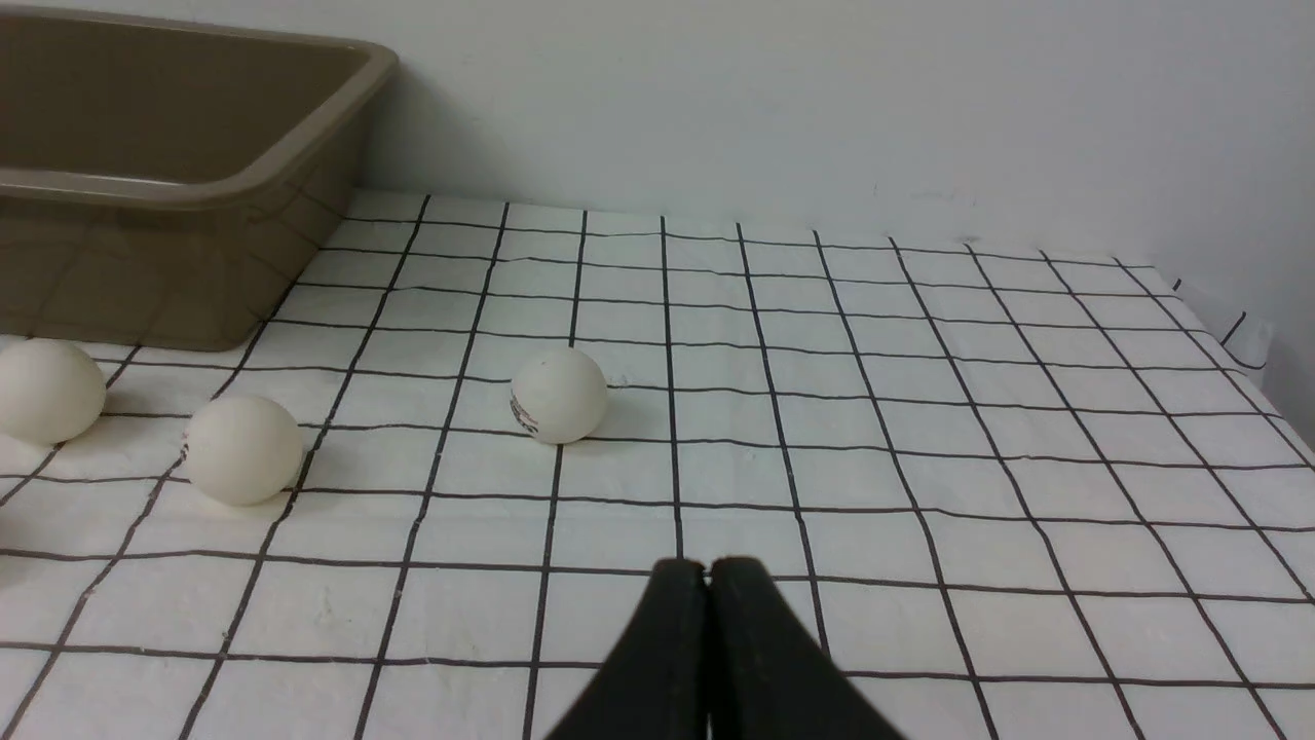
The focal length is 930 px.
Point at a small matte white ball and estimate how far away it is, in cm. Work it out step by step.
Location: (243, 435)
Edges: (242, 396), (242, 505)
Apparent size = 505 - 396 = 109 px
Physical size ≈ 3.9 cm
Depth = focal length × physical size / apparent size = 930 × 3.9 / 109 = 33.3 cm
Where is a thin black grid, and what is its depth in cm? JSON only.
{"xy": [1125, 705], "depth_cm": 30.4}
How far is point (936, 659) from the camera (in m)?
0.312
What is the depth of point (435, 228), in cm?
54.3
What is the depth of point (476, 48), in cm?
53.2
